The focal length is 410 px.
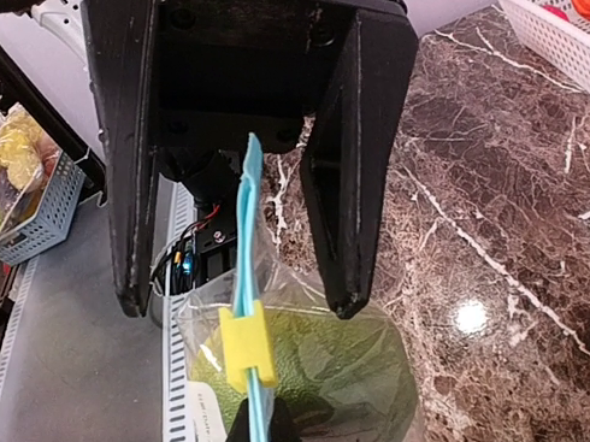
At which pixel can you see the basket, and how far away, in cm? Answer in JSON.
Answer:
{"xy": [562, 30], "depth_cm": 31.0}

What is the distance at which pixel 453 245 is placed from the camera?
352 mm

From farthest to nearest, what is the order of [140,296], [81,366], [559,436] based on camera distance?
[81,366], [559,436], [140,296]

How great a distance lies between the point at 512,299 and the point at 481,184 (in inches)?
5.04

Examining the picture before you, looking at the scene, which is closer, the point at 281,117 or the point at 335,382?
the point at 335,382

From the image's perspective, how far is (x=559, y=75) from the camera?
41.4cm

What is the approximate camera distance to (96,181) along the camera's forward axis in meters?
0.71

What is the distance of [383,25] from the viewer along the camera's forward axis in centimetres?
10.2

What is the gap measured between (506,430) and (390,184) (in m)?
0.27

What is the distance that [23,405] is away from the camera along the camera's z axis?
44.4 centimetres

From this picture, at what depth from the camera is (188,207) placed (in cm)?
56.0

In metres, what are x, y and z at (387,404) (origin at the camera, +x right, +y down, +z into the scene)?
(0.031, 0.060, 0.124)

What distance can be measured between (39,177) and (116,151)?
0.67m

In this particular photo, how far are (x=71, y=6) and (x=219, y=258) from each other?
0.32m

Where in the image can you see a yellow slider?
(246, 352)

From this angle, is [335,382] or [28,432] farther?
[28,432]

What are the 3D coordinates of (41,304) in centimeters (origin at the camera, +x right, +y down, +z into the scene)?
(-41.0, 14.0, 57.6)

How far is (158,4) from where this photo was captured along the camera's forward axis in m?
0.09

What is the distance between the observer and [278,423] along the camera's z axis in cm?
8.1
